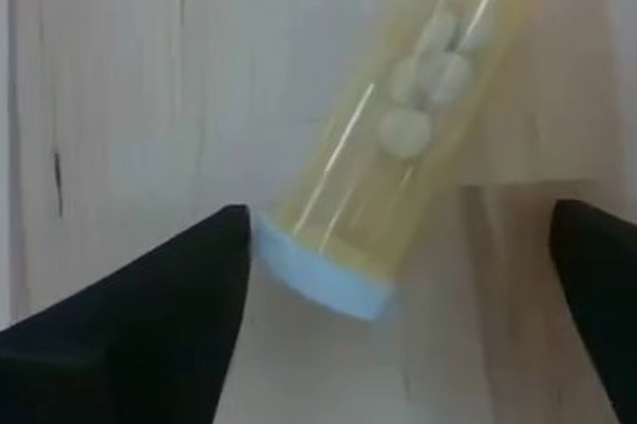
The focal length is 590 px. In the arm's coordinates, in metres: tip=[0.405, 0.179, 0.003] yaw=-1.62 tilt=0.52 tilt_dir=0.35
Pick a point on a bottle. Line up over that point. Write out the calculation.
Bottle: at (383, 148)
Going straight down, the gripper lands at: (398, 228)
Error right in the image ≈ -0.003 m
Error up in the image ≈ 0.015 m
Image right, in the arm's axes = (cos(yaw), sin(yaw)) = (cos(-1.62), sin(-1.62)) = (-0.049, -0.999)
Image up, in the arm's axes = (-sin(yaw), cos(yaw)) = (0.999, -0.049)
Move = error right · image right + error up · image up = -0.003 · (-0.049, -0.999) + 0.015 · (0.999, -0.049) = (0.015, 0.002) m
New position = tip + move = (0.405, 0.179) + (0.015, 0.002) = (0.420, 0.181) m
Distance to move = √(0.015² + 0.002²) = 0.015 m
Already lined up (within 0.02 m)? 0.015 < 0.02, so yes
